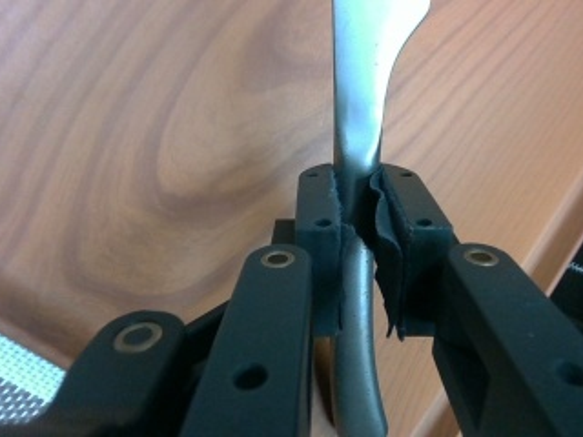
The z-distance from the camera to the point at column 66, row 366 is 11.3 centimetres.
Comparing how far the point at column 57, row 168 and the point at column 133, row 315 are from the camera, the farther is the point at column 57, row 168.
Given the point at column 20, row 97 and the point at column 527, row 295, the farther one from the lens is the point at column 20, row 97.
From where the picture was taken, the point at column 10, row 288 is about 10.7 centimetres away.
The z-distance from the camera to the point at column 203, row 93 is 12.0 centimetres.
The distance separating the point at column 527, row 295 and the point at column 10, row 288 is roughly 11.9 centimetres.
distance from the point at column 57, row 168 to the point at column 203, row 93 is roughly 4.4 centimetres
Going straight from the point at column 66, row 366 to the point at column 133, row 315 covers 6.3 centimetres.
